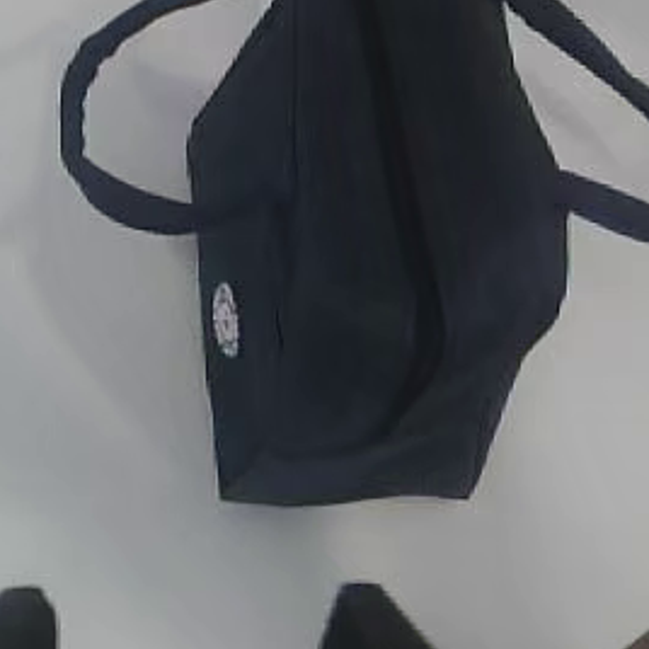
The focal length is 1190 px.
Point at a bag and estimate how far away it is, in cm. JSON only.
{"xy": [386, 202], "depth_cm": 42.6}
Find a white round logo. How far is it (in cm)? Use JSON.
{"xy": [224, 301], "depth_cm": 53.6}
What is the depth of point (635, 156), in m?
0.64
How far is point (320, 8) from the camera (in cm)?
45.8
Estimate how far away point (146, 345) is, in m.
0.59
